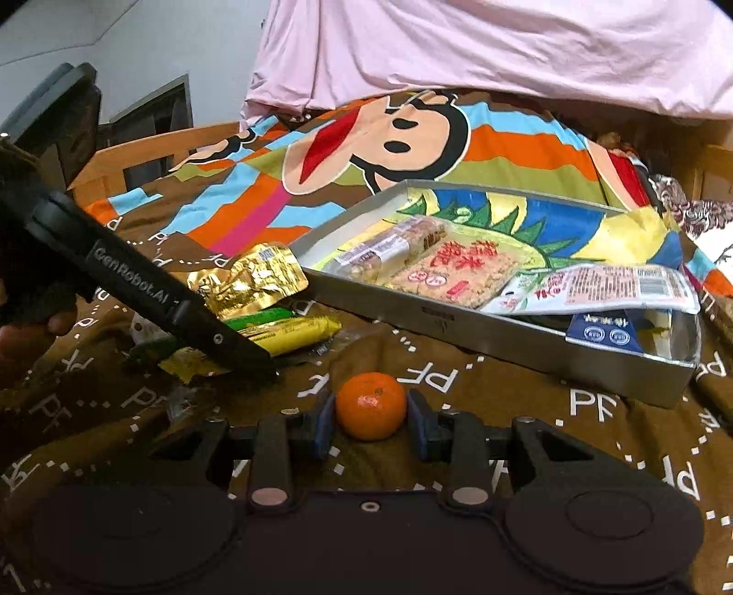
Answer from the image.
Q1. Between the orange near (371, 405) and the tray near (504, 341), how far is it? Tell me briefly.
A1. Close to 10.3 centimeters.

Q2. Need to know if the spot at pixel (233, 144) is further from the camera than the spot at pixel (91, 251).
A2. yep

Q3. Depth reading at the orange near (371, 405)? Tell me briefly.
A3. 13.9 centimeters, roughly.

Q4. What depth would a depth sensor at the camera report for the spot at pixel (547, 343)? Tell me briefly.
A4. Roughly 17.7 centimeters.

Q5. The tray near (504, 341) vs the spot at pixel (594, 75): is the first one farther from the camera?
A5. nope

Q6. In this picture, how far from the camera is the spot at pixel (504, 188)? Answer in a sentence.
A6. That's 38.7 centimeters.

